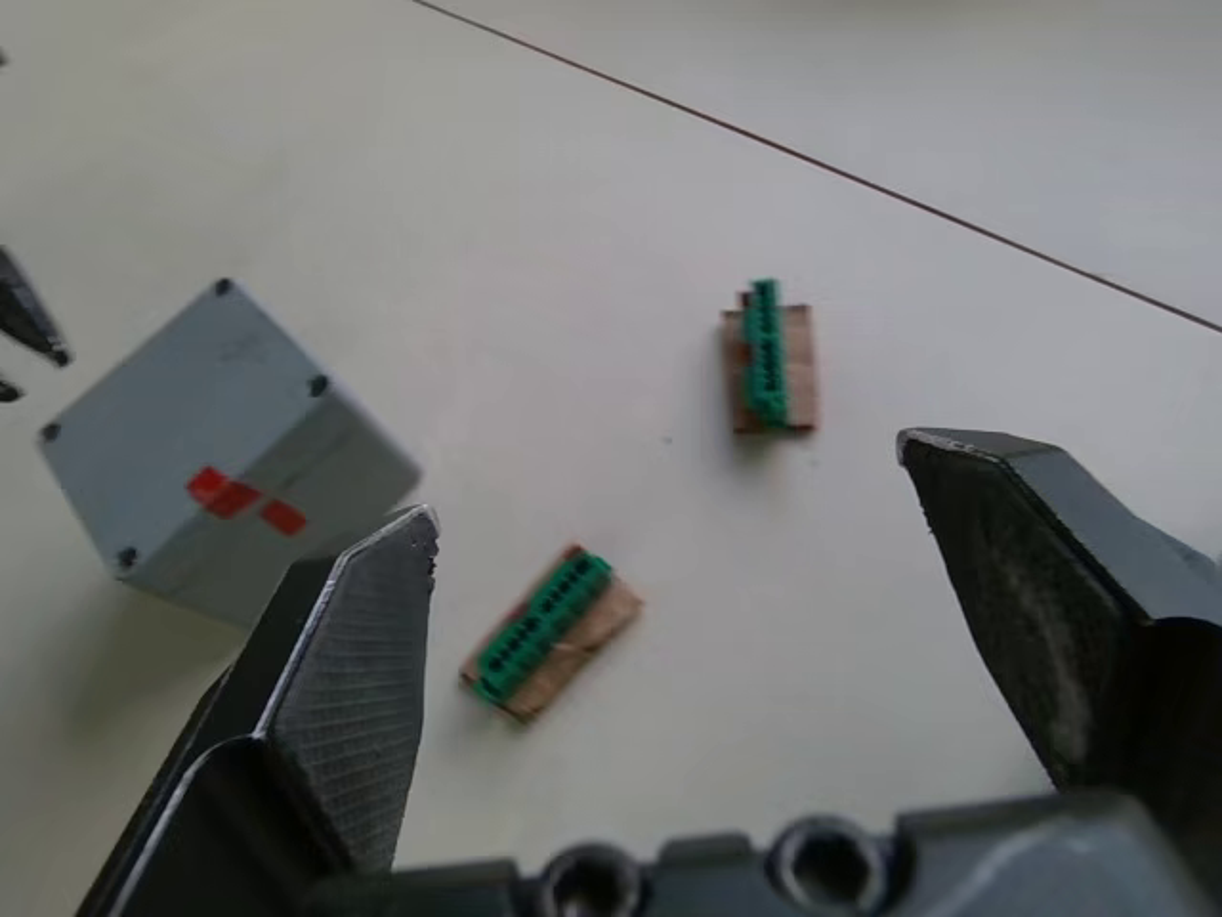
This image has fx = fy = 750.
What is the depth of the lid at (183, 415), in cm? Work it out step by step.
Actual span ≈ 6.9 cm
Endpoints: (77, 510), (280, 330)
Apparent span = sqrt((280 - 77)^2 + (510 - 330)^2) = 271 px
Depth = focal length * actual span / apparent span = 750 * 6.9 / 271 = 19.1 cm
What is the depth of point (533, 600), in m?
0.20
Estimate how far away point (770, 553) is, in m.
0.20
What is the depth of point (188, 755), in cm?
5.9
